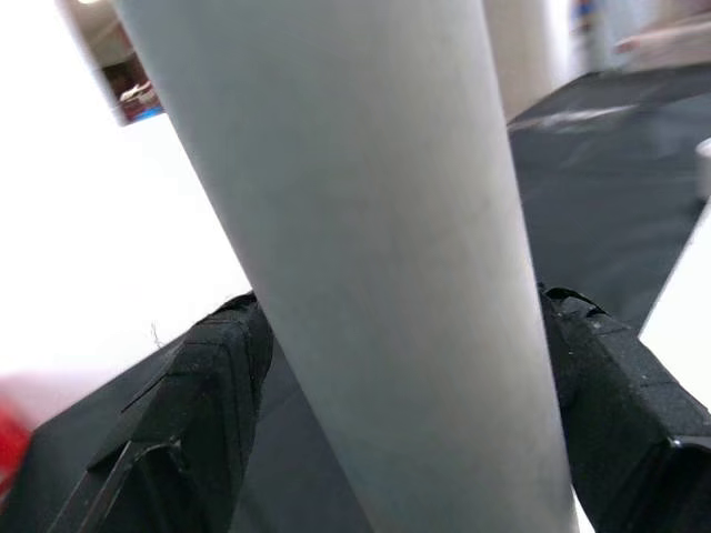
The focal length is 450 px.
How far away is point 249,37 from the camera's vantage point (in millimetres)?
42

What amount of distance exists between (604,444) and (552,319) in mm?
21

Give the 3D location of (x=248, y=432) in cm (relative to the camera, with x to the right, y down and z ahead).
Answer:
(-1.8, 2.9, 7.6)

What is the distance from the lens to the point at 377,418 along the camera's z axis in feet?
0.200

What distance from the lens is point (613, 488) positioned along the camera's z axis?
65 mm

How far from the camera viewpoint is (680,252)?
0.297 meters

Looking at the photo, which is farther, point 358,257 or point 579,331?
point 579,331

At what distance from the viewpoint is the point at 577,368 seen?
72mm

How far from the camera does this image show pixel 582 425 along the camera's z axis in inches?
2.80

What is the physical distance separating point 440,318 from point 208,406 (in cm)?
3.7

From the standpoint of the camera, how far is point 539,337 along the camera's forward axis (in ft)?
0.206

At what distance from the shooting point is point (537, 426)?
0.064 m

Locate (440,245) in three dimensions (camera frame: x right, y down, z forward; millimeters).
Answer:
(10, -2, 52)

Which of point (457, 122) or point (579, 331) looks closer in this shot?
point (457, 122)

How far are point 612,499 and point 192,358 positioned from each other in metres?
0.067

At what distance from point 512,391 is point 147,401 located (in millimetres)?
52

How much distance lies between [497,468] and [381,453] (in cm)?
1.6

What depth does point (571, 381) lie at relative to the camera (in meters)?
0.072

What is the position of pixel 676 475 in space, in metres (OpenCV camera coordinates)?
(0.041, 0.028, 0.057)

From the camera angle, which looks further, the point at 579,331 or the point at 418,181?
the point at 579,331

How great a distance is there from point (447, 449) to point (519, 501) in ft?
0.048
